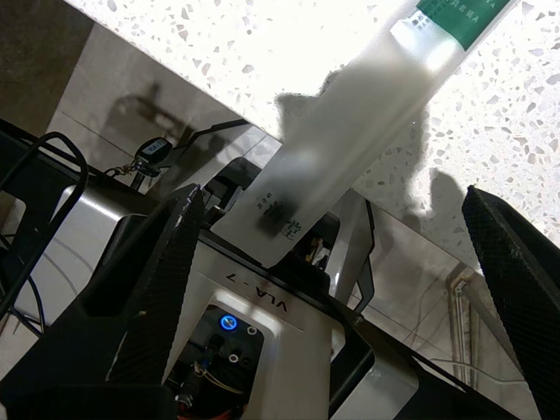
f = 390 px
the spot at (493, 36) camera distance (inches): 6.3
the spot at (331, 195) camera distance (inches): 6.9
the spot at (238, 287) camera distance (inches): 13.2
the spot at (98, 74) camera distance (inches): 42.7
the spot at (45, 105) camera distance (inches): 42.3
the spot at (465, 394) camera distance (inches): 14.7
